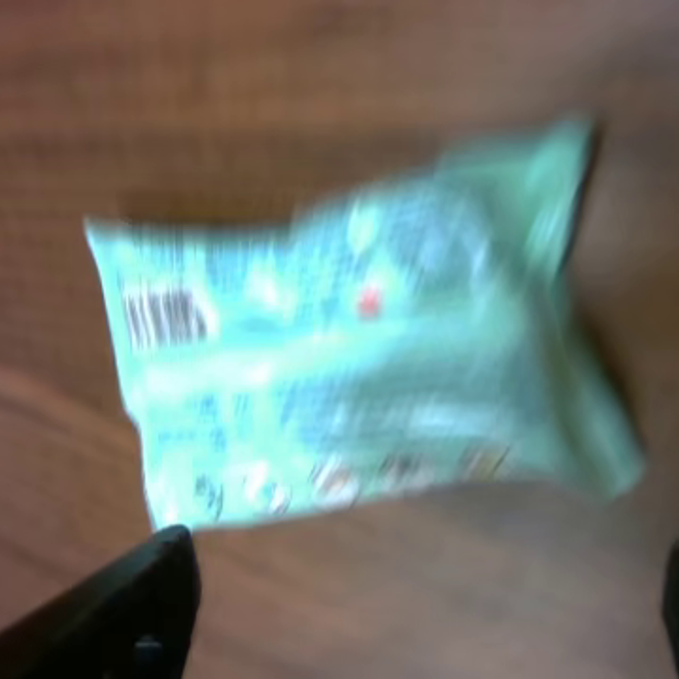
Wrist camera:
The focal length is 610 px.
Which border of the frame, left or right, lies furthest from the barcode?
A: right
B: left
A: right
Numbering the items starting from the image's right edge, which gets number 1, the green packet near <355, 364> or the barcode?
A: the green packet
B: the barcode
A: the green packet
